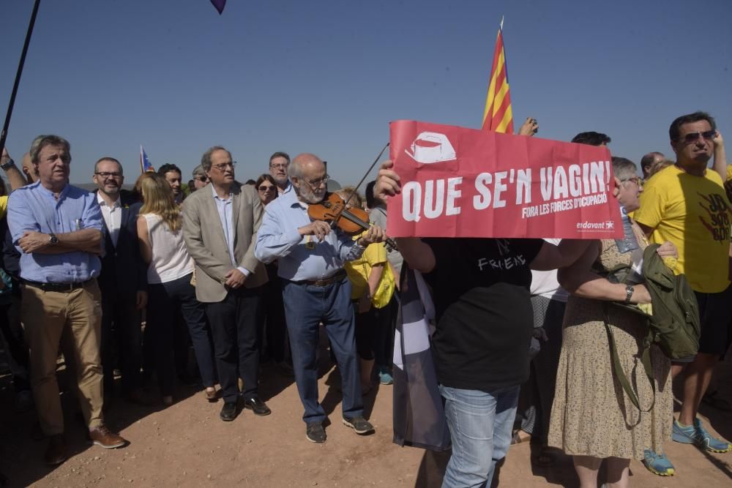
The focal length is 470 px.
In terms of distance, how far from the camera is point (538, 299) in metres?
3.58

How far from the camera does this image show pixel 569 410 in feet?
8.99

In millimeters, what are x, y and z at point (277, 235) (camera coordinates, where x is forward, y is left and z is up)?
(3717, 695, 63)

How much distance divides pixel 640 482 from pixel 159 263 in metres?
4.39

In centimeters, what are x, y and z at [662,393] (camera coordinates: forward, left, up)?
(269, -169, -85)

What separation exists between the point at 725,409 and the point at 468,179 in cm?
409

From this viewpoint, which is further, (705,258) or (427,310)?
(705,258)

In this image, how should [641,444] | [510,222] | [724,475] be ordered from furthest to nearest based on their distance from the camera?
[724,475], [641,444], [510,222]

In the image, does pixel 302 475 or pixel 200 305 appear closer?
pixel 302 475

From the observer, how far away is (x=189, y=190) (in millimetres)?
10984

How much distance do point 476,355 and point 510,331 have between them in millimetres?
208

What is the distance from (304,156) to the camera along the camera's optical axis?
12.3 feet

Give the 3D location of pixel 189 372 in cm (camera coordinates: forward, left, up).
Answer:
(537, 201, -146)

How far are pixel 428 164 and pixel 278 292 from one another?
12.7 feet

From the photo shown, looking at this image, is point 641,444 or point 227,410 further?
point 227,410

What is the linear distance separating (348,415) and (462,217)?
8.89ft

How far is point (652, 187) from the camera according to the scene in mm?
3754

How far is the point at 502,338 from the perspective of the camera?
2271 millimetres

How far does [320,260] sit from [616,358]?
2.20 metres

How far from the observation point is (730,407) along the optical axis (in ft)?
14.4

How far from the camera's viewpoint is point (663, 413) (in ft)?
8.84

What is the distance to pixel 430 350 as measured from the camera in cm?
243

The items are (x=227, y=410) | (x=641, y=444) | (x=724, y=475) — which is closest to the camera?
(x=641, y=444)
